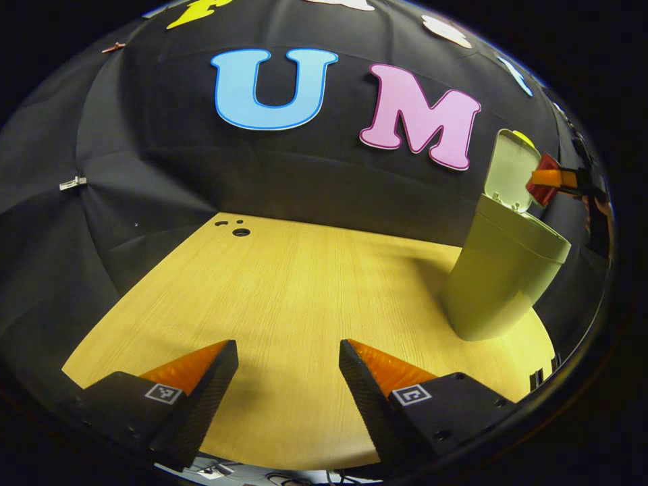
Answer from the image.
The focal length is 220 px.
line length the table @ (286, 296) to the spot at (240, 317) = 0.104 m.
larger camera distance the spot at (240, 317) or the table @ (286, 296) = The table @ (286, 296).
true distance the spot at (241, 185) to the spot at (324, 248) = 0.325 m.
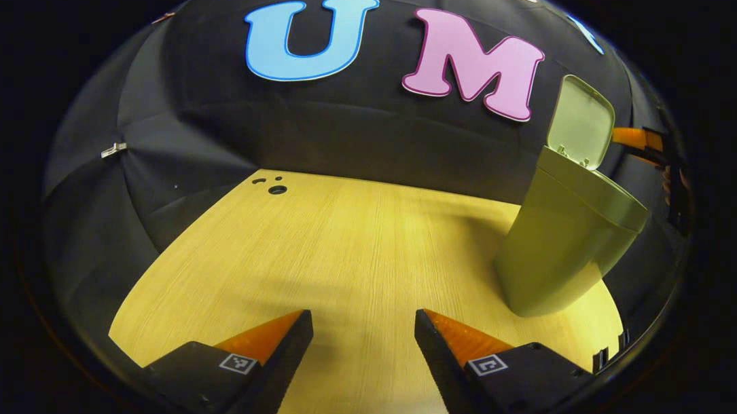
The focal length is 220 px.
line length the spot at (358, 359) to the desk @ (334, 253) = 0.219 m.
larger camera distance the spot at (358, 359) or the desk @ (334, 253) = The desk @ (334, 253).
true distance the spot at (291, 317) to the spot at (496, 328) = 0.329 m.
